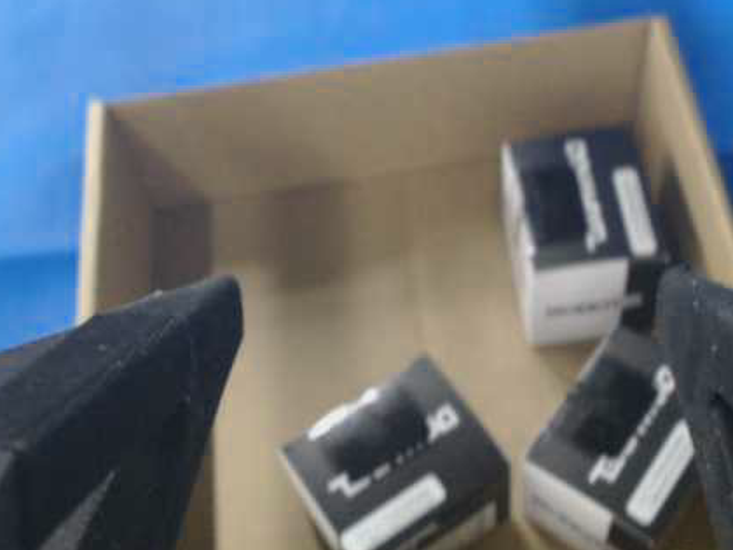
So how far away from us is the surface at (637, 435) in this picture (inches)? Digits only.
14
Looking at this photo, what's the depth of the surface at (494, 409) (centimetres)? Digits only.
42
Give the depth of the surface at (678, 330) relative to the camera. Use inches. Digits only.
6
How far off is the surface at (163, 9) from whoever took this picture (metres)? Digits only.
0.55
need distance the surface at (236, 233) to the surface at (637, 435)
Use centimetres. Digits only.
20
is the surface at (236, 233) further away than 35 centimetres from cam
Yep.
